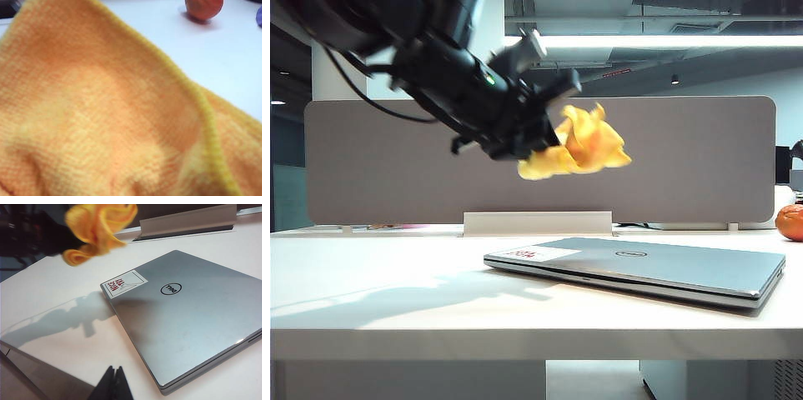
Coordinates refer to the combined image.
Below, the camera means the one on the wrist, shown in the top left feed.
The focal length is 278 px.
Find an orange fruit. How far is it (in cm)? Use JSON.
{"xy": [204, 0], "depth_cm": 57.2}
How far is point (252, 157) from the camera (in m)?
0.094
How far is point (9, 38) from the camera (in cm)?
10.4
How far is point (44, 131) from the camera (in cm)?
10.1
